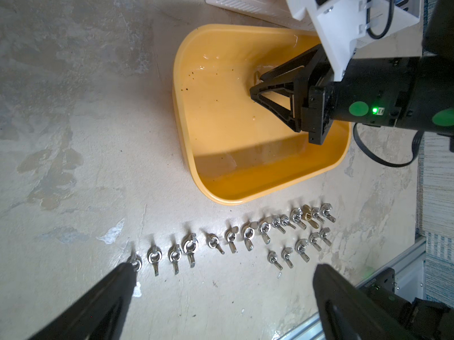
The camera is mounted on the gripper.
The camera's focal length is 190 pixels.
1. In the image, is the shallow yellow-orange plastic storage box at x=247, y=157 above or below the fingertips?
above
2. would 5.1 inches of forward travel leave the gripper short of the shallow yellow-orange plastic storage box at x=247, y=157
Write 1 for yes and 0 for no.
1
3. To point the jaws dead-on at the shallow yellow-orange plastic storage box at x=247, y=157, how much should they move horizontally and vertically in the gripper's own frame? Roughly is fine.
right: 3 centimetres / down: 3 centimetres
